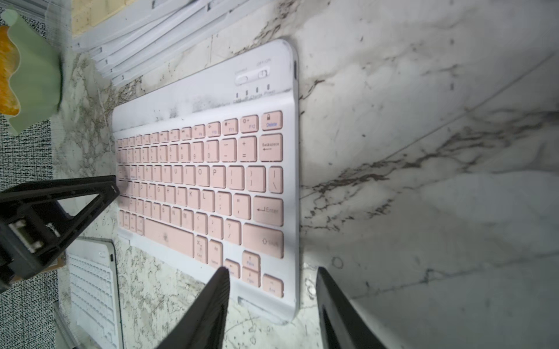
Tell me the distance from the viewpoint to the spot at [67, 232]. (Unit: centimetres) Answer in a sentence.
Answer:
In camera coordinates, the spot at [67, 232] has a depth of 18.1 cm.
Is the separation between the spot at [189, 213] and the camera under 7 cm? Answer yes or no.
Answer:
No
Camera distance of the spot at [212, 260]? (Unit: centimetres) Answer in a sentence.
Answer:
Measured from the camera, the spot at [212, 260] is 14.3 cm away.
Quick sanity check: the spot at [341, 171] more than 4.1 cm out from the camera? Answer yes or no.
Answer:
Yes
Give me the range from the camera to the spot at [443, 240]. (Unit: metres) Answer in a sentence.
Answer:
The range from the camera to the spot at [443, 240] is 0.074 m.
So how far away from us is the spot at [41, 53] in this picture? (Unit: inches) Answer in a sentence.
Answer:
In this image, the depth of the spot at [41, 53] is roughly 14.8 in.
